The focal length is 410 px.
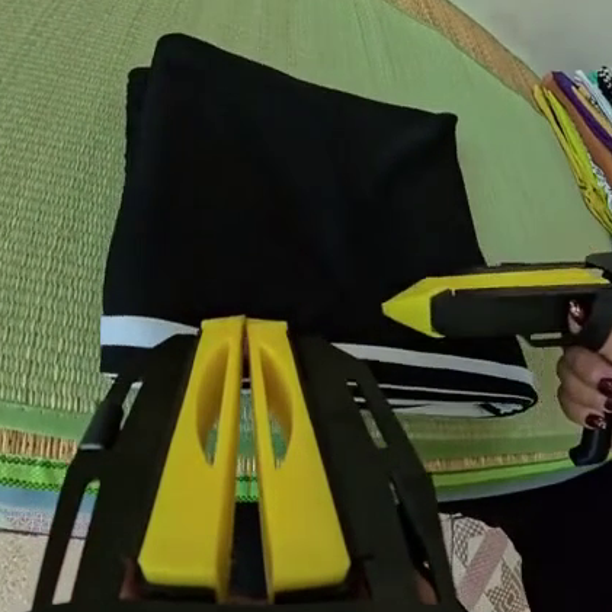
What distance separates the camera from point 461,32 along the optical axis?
0.861 metres

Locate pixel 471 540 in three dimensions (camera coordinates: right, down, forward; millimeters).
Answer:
(576, 754, 1172)

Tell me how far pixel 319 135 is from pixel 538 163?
2.107 ft

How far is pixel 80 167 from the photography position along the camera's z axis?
27.1 centimetres

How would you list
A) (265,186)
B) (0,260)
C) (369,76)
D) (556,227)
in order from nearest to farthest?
(0,260)
(265,186)
(369,76)
(556,227)

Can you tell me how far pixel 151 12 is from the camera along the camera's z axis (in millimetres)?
375

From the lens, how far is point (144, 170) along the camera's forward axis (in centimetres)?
23.4

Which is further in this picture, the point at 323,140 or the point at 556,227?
the point at 556,227

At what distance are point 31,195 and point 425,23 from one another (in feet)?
2.813

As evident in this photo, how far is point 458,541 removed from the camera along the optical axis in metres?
1.137

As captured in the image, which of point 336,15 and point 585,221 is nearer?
point 336,15

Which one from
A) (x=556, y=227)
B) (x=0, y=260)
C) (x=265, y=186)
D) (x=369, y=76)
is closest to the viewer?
(x=0, y=260)

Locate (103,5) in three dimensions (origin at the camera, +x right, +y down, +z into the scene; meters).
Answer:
(-0.206, -0.339, 0.345)

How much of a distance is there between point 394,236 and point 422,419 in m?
0.164

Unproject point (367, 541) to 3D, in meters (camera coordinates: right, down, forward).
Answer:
(0.012, 0.041, 0.065)

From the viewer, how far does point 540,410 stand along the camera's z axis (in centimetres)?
45.0

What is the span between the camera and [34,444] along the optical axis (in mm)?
192

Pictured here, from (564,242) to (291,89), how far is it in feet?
1.951

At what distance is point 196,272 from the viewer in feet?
0.753

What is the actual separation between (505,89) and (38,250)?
3.346 feet

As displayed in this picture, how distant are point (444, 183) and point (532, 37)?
1.034 meters

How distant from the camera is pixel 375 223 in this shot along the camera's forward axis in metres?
0.354
